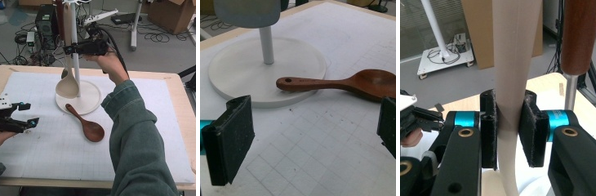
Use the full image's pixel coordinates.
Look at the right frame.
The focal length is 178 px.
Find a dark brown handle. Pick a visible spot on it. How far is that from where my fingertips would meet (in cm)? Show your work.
Where the fingertips would meet: at (502, 108), depth ~ 11.2 cm
Dark brown handle: at (578, 34), depth ~ 9.9 cm
Forward = object depth - fingertip depth = 9.9 - 11.2 = -1.3 cm
Right of the fingertips ~ 4.2 cm
Down from the fingertips ~ -4.2 cm
Distance = sqrt(forward**2 + right**2 + down**2) = sqrt((-1.3)**2 + 4.2**2 + (-4.2)**2) = 6.1 cm
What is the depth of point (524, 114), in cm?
9.2
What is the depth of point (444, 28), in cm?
231.9
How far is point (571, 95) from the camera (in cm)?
13.3
